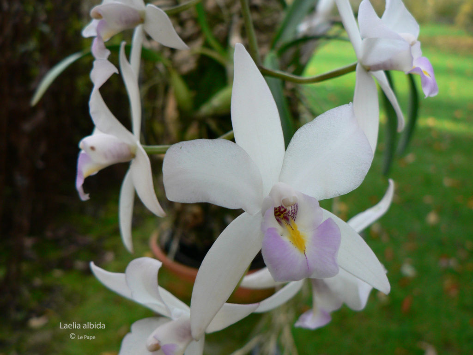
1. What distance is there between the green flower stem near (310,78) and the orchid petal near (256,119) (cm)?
Roughly 3.4 cm
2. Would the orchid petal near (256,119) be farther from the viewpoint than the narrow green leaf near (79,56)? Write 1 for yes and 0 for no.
0
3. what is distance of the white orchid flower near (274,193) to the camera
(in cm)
Roughly 10.8 cm
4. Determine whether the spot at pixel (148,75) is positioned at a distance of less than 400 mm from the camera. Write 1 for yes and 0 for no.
1
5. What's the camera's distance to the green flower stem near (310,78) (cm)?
Roughly 13.7 cm
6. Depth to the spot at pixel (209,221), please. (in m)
Roughly 0.225 m
